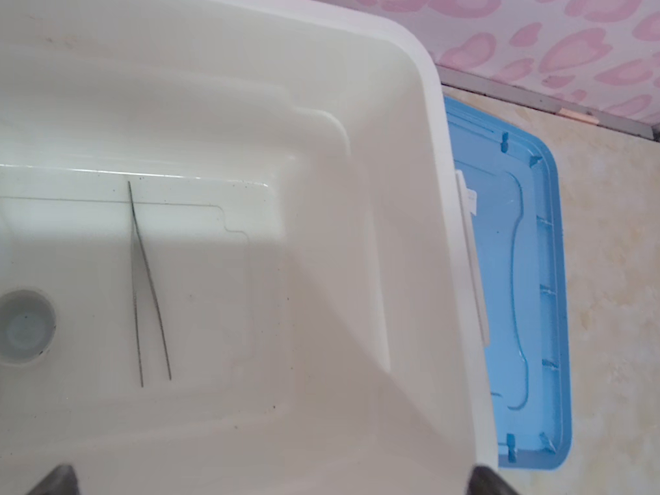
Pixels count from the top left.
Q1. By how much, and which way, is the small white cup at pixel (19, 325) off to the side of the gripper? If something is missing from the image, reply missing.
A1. left: 14.8 centimetres

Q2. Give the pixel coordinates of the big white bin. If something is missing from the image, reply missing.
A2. (423, 257)

